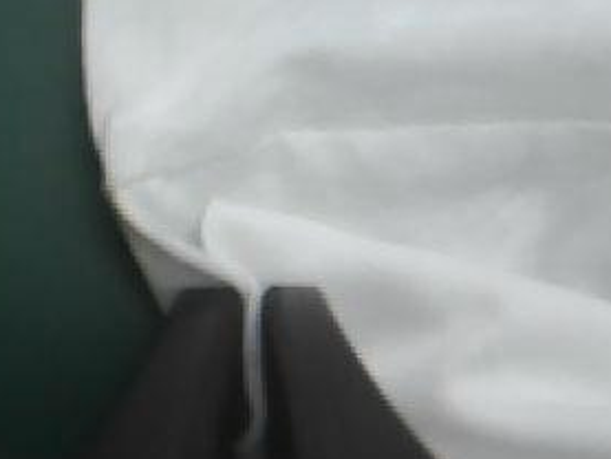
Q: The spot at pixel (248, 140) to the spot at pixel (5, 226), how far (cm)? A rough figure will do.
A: 3 centimeters.
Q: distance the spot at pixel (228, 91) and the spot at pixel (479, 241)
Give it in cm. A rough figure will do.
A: 4 centimeters.
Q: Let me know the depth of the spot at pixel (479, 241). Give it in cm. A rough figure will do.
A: 13 centimeters.
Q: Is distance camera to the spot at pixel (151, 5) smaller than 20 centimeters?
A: Yes.
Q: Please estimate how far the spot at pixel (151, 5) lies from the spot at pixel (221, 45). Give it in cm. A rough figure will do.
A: 1 centimeter.
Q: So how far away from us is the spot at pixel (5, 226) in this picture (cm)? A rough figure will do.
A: 12 centimeters.
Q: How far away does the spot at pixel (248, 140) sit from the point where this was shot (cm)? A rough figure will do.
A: 13 centimeters.
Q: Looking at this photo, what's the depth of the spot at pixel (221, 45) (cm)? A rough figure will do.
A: 13 centimeters.
